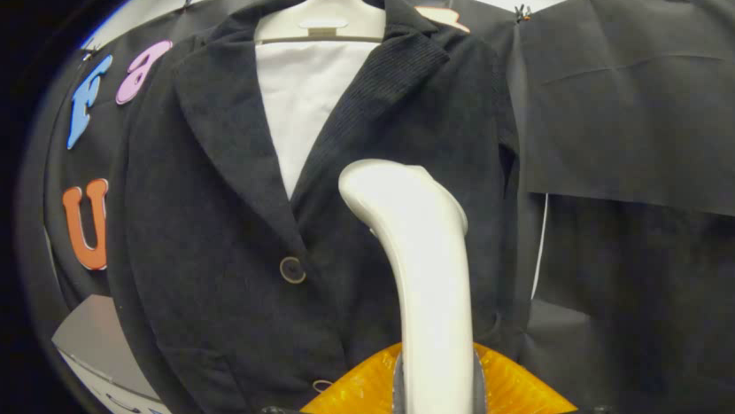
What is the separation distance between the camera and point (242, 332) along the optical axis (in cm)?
19.3

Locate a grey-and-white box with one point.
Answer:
(103, 352)

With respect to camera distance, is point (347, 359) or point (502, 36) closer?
point (347, 359)

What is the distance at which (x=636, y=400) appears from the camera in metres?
0.277

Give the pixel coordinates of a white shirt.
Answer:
(301,103)

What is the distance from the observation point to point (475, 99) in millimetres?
225

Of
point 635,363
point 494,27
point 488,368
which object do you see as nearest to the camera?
point 488,368

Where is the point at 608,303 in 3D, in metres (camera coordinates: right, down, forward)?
(0.556, 0.260, 0.455)

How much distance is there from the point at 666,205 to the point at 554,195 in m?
0.353

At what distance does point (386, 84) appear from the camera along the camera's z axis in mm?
200

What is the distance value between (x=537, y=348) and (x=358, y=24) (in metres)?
0.987

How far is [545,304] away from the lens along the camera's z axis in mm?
667

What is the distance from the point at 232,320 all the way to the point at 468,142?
25.5 centimetres

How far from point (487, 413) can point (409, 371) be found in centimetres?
3.9

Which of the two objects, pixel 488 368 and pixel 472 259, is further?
pixel 472 259

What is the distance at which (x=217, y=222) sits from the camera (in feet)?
0.633

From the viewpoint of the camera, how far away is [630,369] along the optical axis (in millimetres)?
336

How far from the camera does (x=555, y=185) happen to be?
0.583 metres

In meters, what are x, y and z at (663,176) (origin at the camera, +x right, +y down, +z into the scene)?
(0.517, -0.084, 0.299)

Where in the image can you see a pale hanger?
(321,15)
